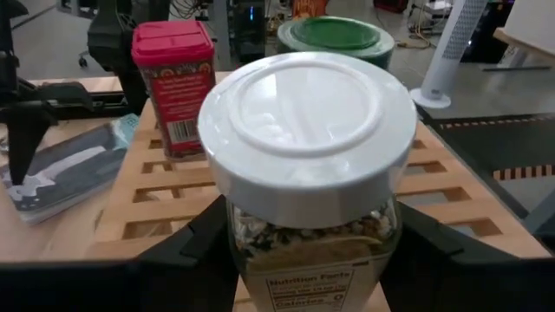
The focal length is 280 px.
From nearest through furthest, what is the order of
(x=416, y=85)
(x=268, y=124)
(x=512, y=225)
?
1. (x=268, y=124)
2. (x=512, y=225)
3. (x=416, y=85)

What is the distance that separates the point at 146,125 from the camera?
24.3cm

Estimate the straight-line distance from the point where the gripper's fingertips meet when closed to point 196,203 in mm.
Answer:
91

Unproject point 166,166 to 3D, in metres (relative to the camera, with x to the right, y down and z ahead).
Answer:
(-0.083, 0.008, 0.211)

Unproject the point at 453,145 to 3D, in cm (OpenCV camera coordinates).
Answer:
(102.6, -6.1, 163.0)

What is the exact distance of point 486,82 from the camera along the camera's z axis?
2276mm

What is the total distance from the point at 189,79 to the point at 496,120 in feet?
7.336

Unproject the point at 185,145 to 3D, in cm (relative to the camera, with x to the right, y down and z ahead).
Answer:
(-6.5, -0.8, 20.1)

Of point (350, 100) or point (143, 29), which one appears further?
point (143, 29)

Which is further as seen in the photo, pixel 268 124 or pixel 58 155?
pixel 58 155

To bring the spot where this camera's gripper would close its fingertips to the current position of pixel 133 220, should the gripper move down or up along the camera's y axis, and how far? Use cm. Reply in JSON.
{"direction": "down", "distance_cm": 2.0}

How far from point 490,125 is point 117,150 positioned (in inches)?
83.18

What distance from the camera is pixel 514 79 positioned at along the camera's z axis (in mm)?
2332

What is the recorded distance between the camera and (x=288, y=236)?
0.067m

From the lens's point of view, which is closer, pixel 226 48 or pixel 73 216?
pixel 73 216

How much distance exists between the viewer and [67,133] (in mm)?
509

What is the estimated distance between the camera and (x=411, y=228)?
0.239 feet

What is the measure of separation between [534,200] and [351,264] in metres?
1.763

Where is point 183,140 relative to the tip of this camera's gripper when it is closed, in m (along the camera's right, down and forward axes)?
(-0.076, -0.029, 0.090)

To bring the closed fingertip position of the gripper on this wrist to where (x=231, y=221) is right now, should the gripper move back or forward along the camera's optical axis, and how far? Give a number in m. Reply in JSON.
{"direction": "back", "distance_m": 0.035}

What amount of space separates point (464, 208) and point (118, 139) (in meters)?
0.504

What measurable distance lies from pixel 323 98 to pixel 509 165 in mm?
1896

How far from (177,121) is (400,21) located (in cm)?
403.1

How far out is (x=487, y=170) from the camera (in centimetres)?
147.3

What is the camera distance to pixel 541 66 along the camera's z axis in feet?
8.374

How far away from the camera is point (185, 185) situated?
19.0 cm

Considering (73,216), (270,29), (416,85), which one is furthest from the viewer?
(270,29)
